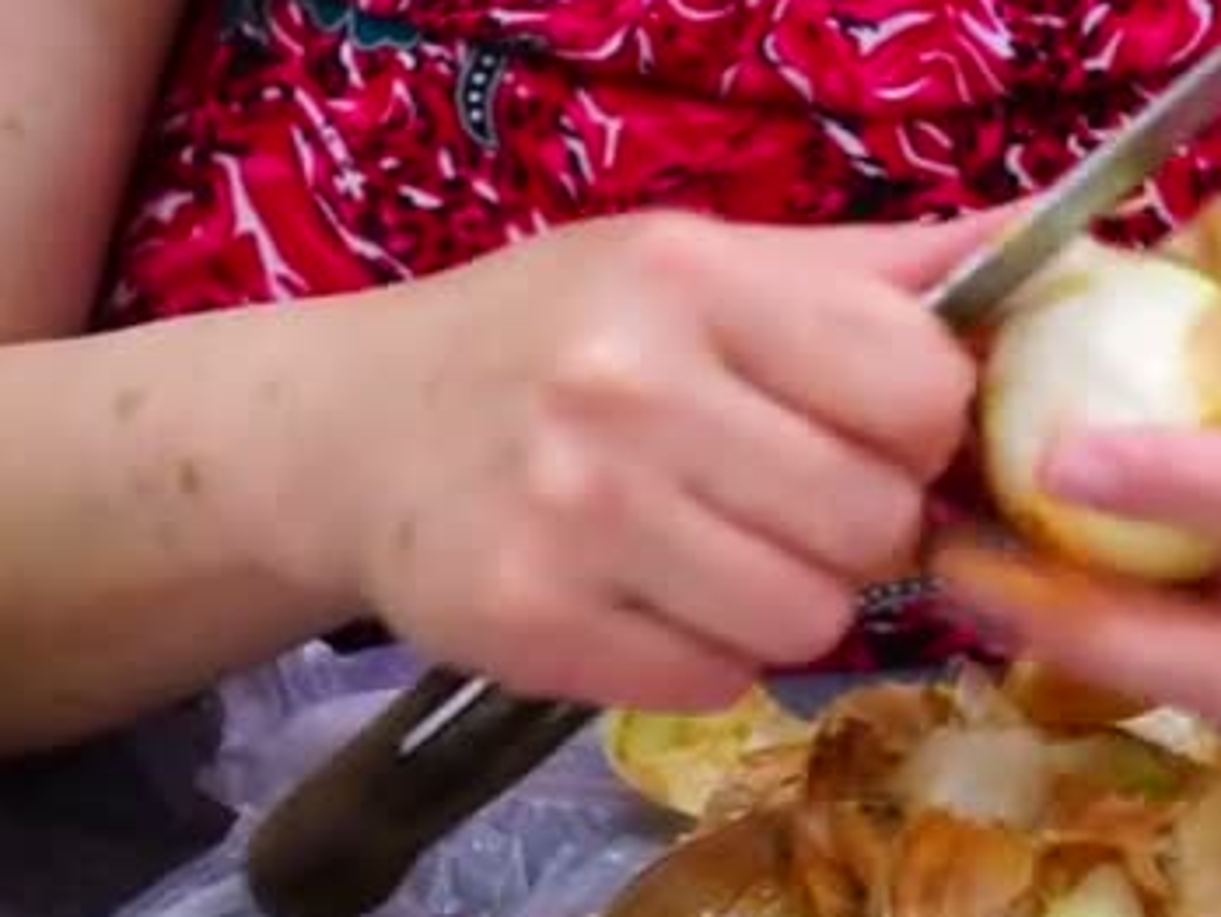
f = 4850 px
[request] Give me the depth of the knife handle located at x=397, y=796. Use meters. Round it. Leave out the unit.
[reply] 0.87
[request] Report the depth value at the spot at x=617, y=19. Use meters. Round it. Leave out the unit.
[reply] 1.07
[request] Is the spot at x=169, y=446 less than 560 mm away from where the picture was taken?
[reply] No
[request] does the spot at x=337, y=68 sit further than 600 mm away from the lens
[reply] Yes
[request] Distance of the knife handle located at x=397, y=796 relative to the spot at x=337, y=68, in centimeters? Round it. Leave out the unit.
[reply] 28
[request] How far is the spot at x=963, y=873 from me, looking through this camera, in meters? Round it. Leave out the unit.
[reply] 0.84
